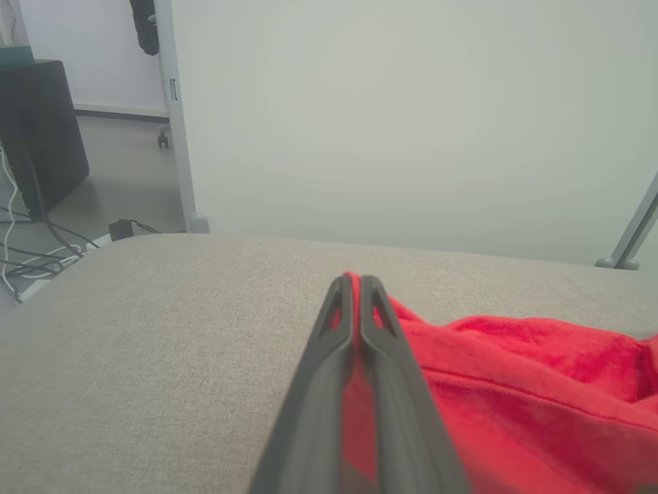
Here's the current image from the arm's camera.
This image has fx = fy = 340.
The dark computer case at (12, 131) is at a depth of 1.006 meters.
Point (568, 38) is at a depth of 0.515 meters.
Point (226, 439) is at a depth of 0.208 meters.
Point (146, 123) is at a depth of 2.233 meters.
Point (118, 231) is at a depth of 1.026 meters.
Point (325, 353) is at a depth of 0.076 meters.
